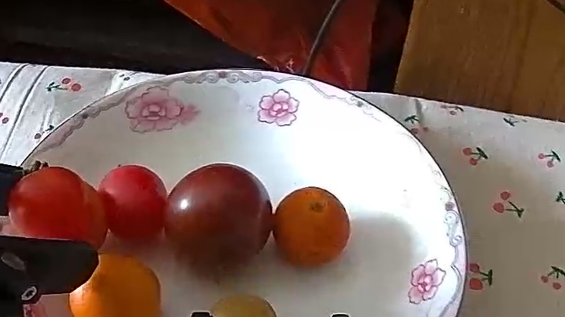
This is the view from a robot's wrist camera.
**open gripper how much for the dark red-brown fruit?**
approximately 4.1 cm

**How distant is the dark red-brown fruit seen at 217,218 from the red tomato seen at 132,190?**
approximately 4.1 cm

